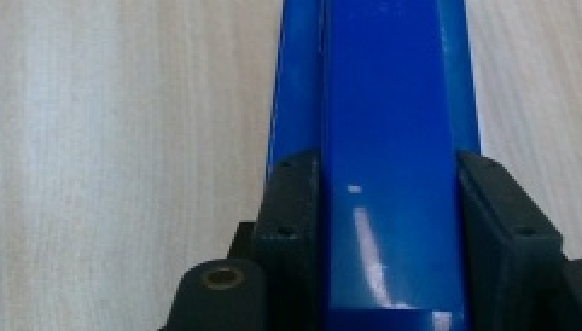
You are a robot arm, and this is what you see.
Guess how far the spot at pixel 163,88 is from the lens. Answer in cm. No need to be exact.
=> Looking through the camera, the spot at pixel 163,88 is about 16 cm away.
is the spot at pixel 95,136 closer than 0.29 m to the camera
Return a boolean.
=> true
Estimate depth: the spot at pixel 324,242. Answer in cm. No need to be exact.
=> The distance from the camera to the spot at pixel 324,242 is 9 cm.
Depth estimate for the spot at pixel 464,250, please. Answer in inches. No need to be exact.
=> The distance between the lens and the spot at pixel 464,250 is 3 in.
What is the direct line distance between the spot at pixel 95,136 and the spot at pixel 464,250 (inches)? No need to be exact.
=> distance from the spot at pixel 95,136 to the spot at pixel 464,250 is roughly 5 in
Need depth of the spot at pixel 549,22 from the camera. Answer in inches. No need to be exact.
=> The spot at pixel 549,22 has a depth from the camera of 6 in.
